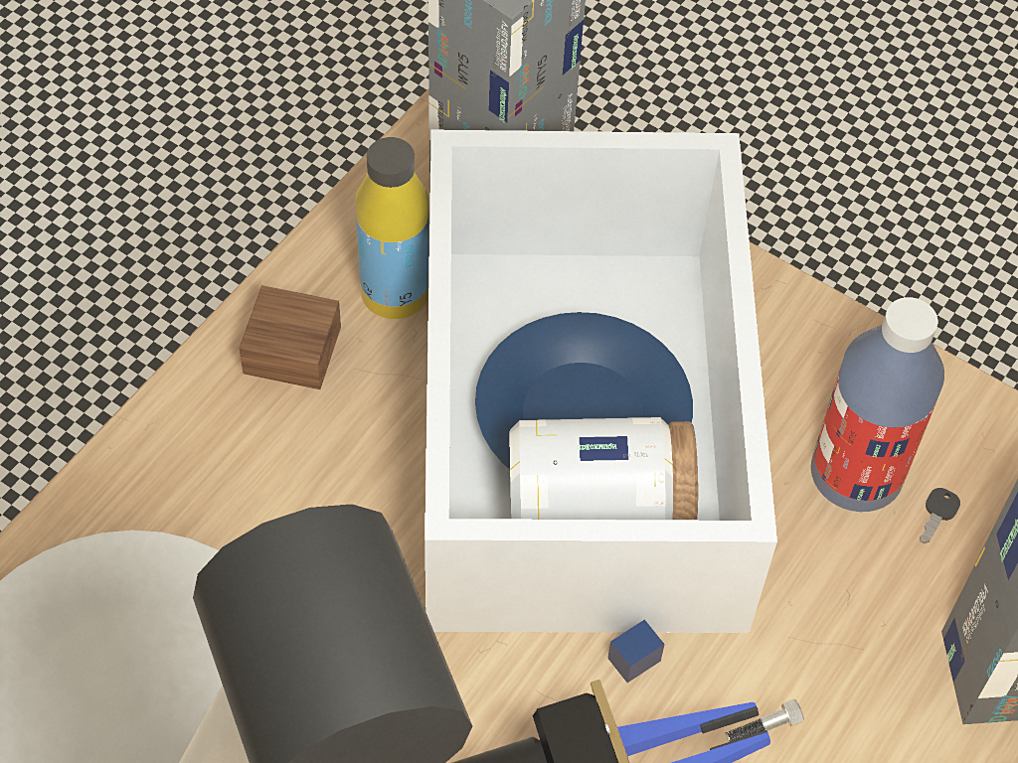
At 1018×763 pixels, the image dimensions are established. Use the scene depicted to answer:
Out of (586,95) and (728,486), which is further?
(586,95)

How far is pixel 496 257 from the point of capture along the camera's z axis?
1.362 meters

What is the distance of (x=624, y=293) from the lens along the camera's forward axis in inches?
53.09

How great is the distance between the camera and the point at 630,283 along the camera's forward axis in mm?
1353

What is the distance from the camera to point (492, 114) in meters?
1.293

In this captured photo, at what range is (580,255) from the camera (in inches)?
53.73

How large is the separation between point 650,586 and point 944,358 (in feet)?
0.999

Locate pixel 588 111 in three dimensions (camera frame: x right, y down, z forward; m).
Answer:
(0.104, -0.356, 2.590)

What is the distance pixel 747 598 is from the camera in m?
1.175

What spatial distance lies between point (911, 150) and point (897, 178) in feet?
0.172

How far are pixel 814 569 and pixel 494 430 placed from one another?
222mm

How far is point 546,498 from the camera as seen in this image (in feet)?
3.844

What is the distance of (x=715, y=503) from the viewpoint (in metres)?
1.261

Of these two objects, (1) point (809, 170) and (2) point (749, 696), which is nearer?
(2) point (749, 696)

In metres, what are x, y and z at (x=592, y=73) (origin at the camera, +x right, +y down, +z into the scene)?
(0.111, -0.413, 2.626)

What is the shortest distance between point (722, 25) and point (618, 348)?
4.798ft
